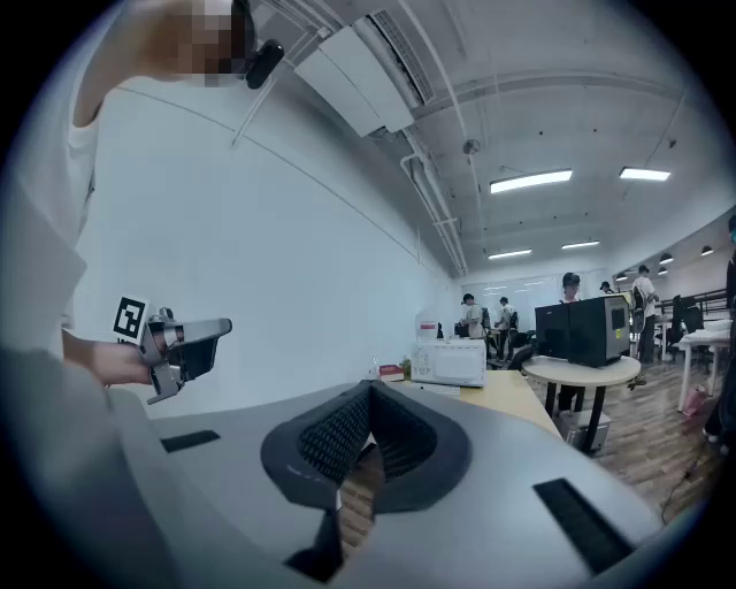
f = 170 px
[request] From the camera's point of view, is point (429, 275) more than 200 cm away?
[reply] yes
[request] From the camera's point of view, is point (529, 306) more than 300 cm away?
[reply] yes
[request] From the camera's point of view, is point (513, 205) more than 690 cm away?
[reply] no
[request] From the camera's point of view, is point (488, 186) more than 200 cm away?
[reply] yes
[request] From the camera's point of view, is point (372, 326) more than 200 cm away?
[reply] no
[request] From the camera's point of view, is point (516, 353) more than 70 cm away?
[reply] yes
